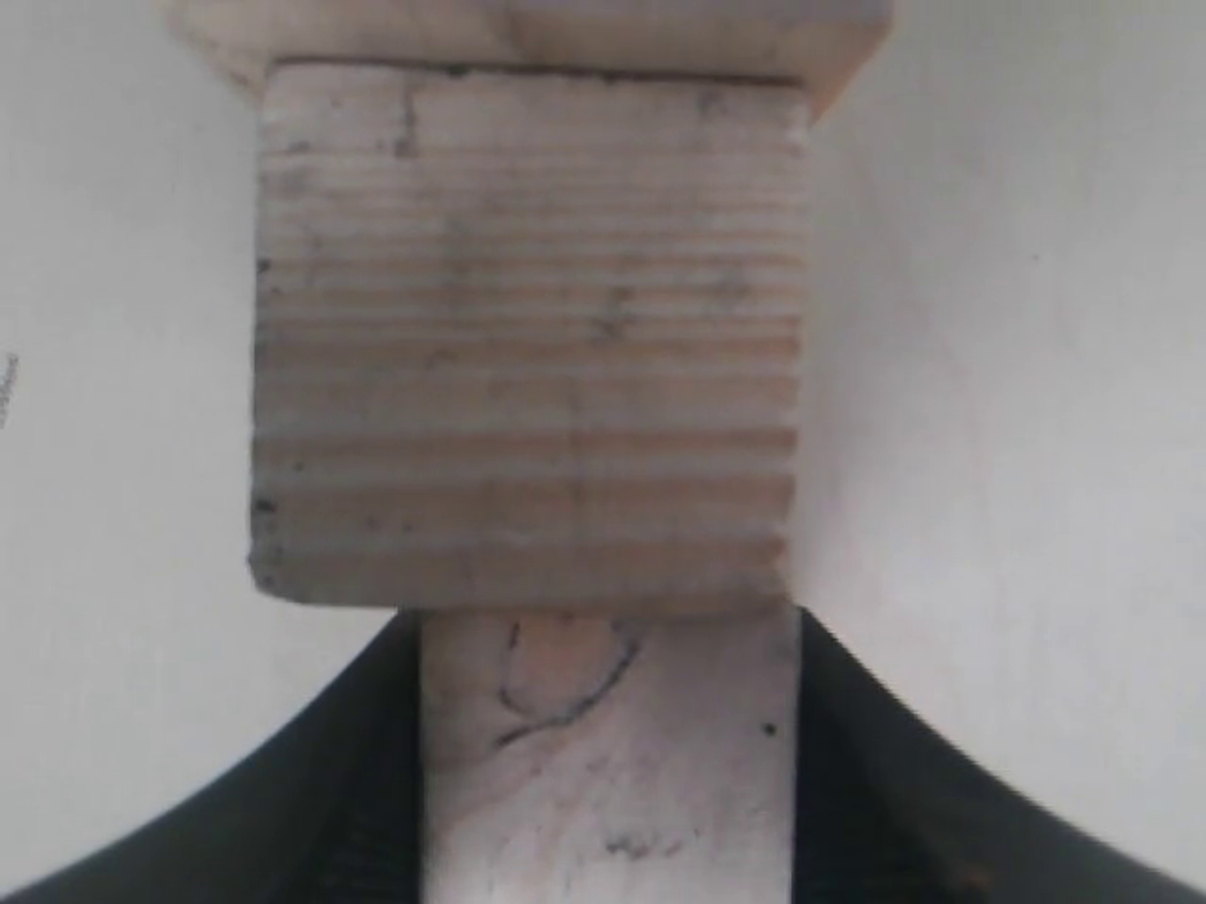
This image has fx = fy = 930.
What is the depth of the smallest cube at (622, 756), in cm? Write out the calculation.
Real size ≈ 3.8 cm
Edge pixels: (423, 756), (794, 756)
Apparent size = 794 - 423 = 371 px
Depth = focal length · real size / apparent size = 930 · 3.8 / 371 = 9.5 cm
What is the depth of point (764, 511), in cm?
8.6
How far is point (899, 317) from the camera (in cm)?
13.3
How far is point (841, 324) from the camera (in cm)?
13.3
